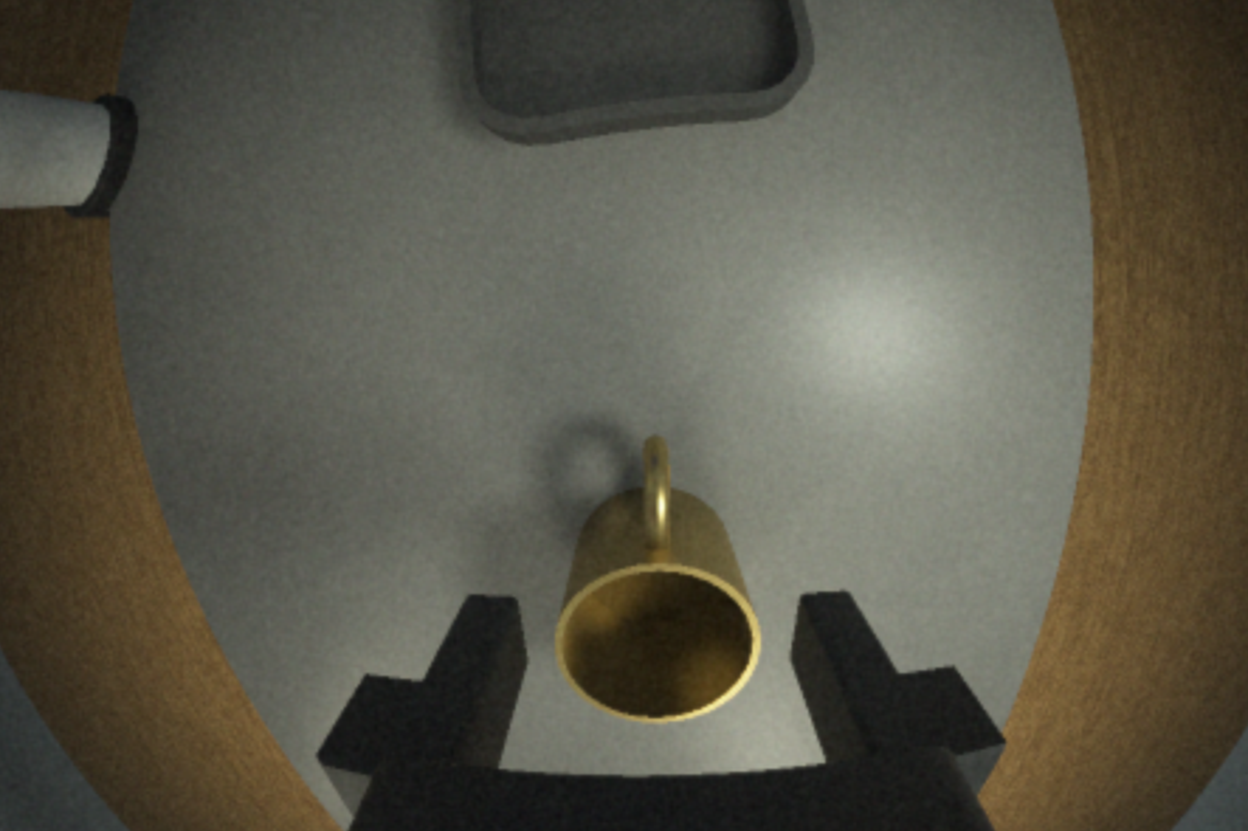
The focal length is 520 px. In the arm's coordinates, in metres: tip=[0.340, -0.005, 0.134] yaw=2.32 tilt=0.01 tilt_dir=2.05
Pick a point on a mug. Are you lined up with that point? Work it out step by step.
Mug: pixel (654, 618)
Spot straight below the gripper: (653, 509)
Error right in the picture ≈ 0.002 m
Error up in the picture ≈ -0.093 m
Picture right, in the arm's axes = (cos(yaw), sin(yaw)) = (cos(2.32), sin(2.32)) = (-0.681, 0.732)
Picture up, in the arm's axes = (-sin(yaw), cos(yaw)) = (-0.732, -0.681)
Move = error right · picture right + error up · picture up = 0.002 · (-0.681, 0.732) + (-0.093) · (-0.732, -0.681) = (0.067, 0.065) m
Target = tip + move = (0.340, -0.005) + (0.067, 0.065) = (0.407, 0.060) m
Distance to move = √(0.067² + 0.065²) = 0.093 m
Lined up (within 0.02 m)? 0.093 ≥ 0.02, so no
